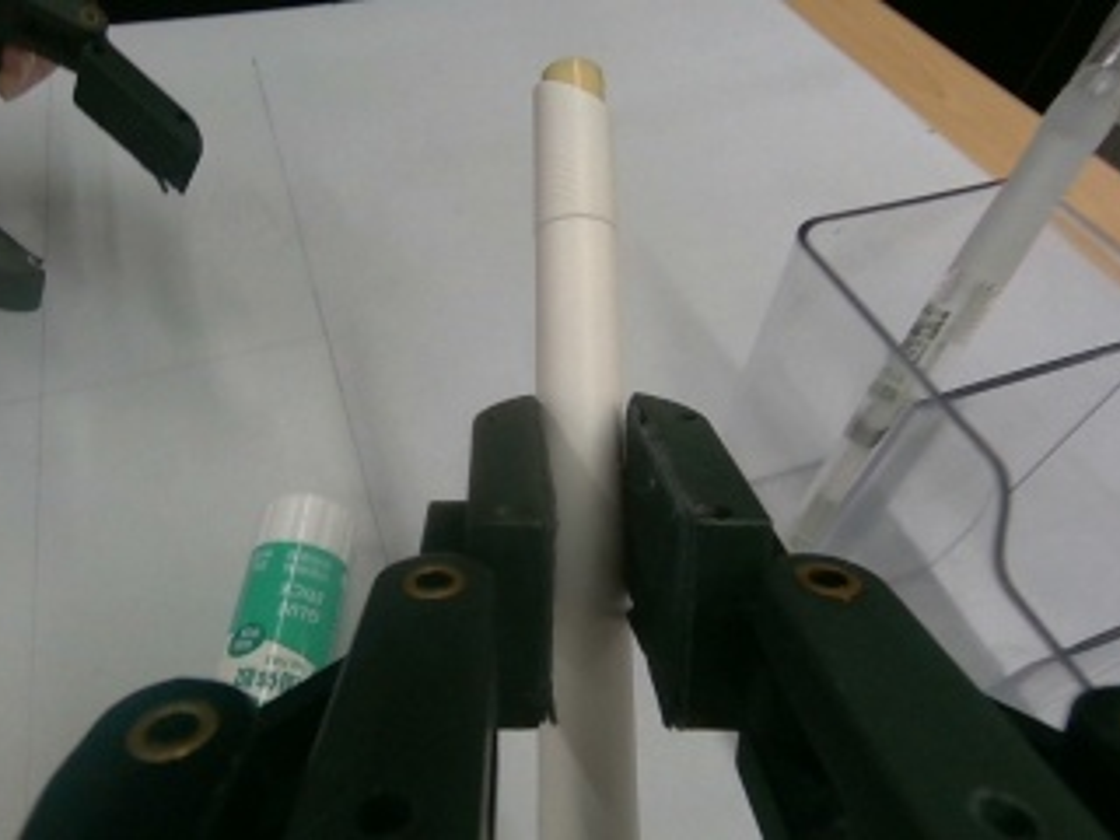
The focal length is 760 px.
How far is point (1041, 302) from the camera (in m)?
0.167
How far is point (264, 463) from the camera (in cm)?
23.0
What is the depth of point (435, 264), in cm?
28.8
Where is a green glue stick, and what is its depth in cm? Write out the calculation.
Pixel: (285, 628)
Endpoints: (242, 585), (336, 612)
Span in pixels = √((336 - 242)² + (612 - 585)²) = 98 px
True span ≈ 2.3 cm
Distance from the camera = focal length · true span / span in pixels = 760 · 2.3 / 98 = 17.8 cm
